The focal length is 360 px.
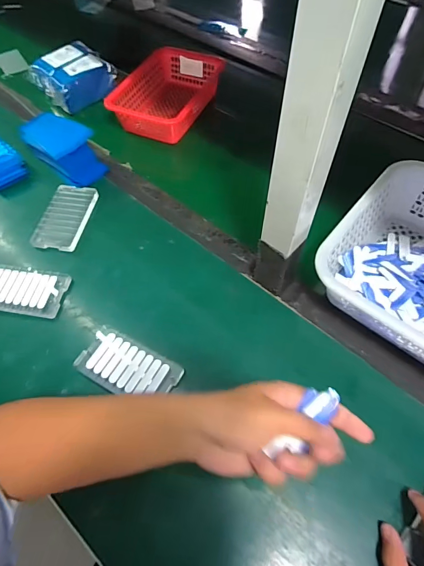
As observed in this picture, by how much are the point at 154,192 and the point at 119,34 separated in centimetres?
60.4

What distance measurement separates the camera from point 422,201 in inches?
21.38

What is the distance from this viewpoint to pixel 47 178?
645 mm

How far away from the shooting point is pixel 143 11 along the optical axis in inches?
38.54

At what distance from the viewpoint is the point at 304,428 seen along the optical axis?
29.9 centimetres

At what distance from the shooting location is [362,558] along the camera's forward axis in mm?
352

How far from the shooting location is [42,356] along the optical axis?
1.538 ft

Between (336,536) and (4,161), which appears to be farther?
(4,161)

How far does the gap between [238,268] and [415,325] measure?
0.240 meters

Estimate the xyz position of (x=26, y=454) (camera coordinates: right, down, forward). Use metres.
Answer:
(-0.160, 0.148, 0.314)

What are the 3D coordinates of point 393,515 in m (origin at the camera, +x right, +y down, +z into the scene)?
(0.185, 0.237, 0.371)

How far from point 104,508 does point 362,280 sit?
0.406 metres

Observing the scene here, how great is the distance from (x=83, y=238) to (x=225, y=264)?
0.736 feet

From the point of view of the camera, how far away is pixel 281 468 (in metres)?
0.302

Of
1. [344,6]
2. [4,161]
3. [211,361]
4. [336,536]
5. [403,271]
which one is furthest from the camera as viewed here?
[4,161]

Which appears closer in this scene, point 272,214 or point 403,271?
point 272,214

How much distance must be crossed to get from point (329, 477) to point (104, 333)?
0.311 metres

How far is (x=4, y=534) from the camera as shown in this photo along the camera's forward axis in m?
0.290

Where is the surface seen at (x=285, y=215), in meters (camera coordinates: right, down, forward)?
(0.076, -0.069, 0.375)

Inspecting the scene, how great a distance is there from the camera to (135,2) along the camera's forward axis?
1.003 metres

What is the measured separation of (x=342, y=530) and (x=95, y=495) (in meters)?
0.255

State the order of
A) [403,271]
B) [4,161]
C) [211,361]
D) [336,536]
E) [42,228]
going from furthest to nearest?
[4,161]
[42,228]
[403,271]
[211,361]
[336,536]

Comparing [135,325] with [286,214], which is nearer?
[286,214]
